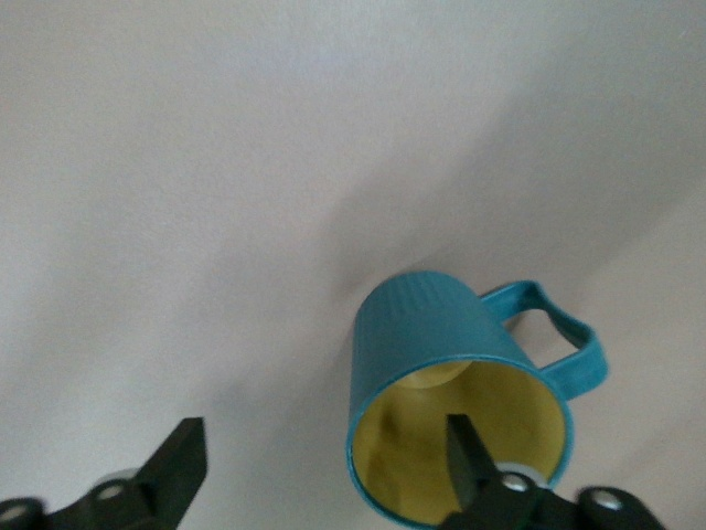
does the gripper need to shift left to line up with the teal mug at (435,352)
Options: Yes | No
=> No
